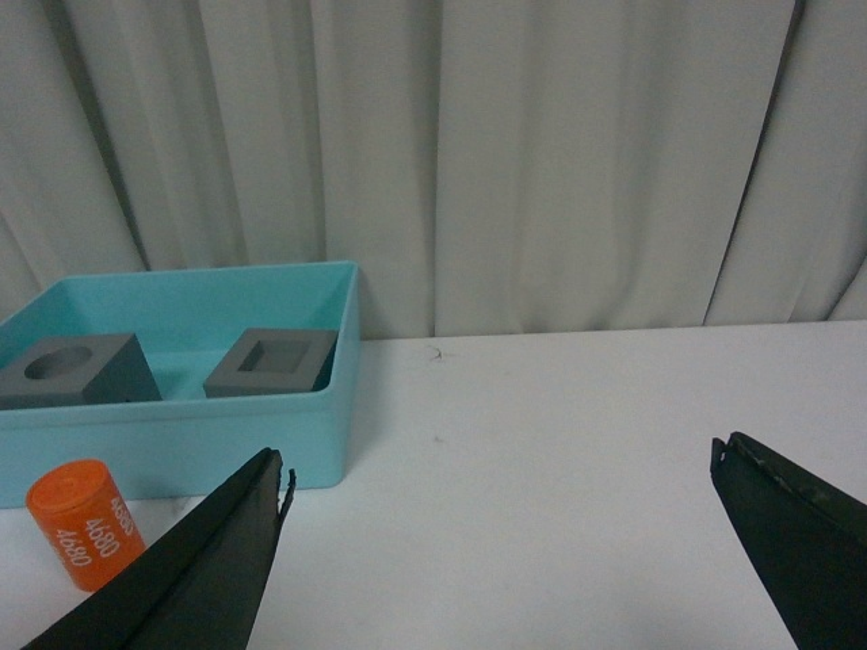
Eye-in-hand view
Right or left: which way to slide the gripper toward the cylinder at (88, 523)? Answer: left
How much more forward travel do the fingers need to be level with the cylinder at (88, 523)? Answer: approximately 6.0 inches
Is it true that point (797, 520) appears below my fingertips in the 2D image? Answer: yes
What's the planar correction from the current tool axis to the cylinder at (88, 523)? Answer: left by 8.8 inches; down by 7.9 inches
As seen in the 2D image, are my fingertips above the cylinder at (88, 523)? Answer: yes
